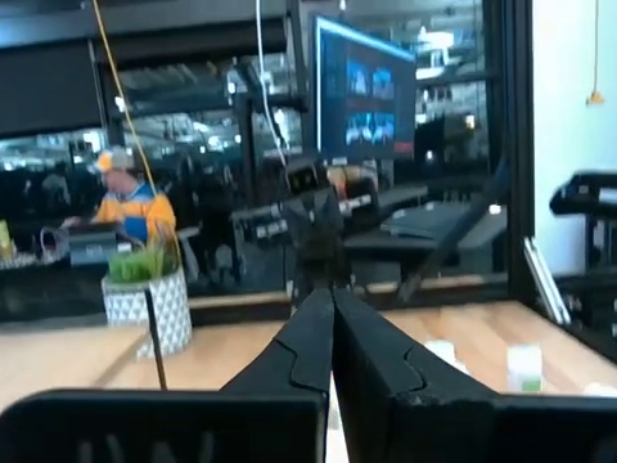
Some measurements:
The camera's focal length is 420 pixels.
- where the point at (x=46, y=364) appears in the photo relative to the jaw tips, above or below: below
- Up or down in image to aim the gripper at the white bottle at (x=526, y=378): down
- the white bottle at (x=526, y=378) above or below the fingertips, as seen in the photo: below
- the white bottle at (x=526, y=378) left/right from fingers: 23.2 centimeters right
